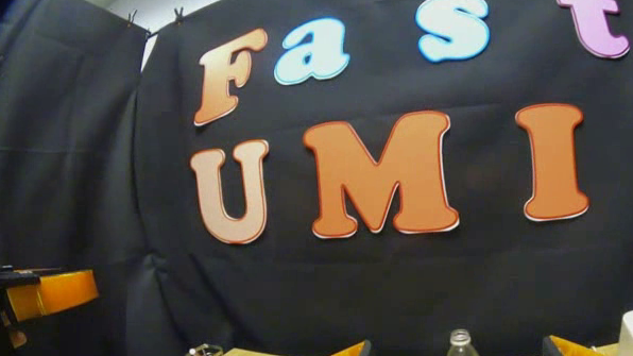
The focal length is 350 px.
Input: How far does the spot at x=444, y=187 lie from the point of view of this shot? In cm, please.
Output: 73.4 centimeters
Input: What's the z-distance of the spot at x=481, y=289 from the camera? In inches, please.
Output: 27.5 inches
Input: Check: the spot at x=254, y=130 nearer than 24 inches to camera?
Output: no
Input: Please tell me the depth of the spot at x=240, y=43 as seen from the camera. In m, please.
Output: 1.007 meters
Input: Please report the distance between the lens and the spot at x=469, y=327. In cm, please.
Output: 70.5 centimeters
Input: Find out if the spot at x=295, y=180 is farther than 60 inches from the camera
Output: no
